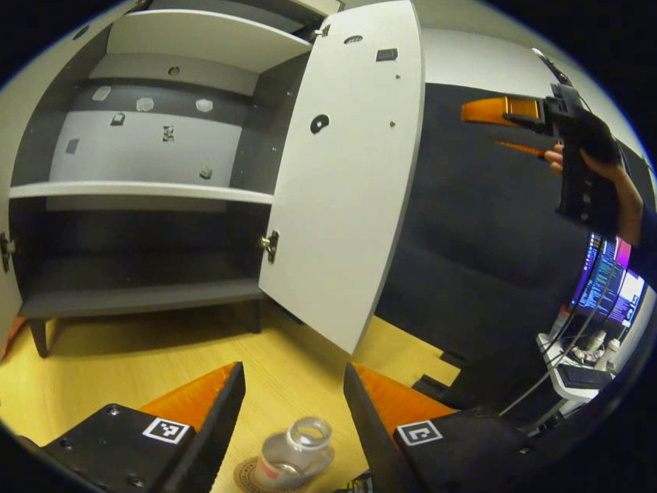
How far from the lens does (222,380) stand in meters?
0.105

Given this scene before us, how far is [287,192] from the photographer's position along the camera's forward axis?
0.369 m

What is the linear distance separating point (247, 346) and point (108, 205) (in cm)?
44.1

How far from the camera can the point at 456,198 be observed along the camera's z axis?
800mm

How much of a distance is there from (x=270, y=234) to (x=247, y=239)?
9.7cm

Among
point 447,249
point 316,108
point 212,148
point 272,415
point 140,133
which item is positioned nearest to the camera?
point 272,415

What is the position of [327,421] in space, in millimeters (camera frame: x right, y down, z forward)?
(8, 274, 265)

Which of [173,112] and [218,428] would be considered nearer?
[218,428]

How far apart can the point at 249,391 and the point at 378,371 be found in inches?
9.35

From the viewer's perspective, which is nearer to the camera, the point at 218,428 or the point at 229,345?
the point at 218,428

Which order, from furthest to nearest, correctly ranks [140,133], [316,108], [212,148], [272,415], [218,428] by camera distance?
[212,148] → [140,133] → [316,108] → [272,415] → [218,428]

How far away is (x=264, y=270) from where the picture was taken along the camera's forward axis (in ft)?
1.316

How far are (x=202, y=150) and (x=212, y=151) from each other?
0.028 m

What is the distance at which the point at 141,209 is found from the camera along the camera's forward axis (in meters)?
0.416

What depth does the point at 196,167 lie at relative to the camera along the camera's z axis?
542 mm

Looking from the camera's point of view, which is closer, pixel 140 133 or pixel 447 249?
pixel 140 133

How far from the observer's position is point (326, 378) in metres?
0.359

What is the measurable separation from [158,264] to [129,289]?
123 mm

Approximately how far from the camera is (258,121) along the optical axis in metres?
0.508

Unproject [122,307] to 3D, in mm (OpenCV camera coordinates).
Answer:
(-272, 89, 237)

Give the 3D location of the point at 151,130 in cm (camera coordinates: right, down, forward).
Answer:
(-41.4, -33.5, 42.7)

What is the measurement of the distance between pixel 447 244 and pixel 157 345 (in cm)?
91.1

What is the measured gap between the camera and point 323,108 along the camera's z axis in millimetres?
316
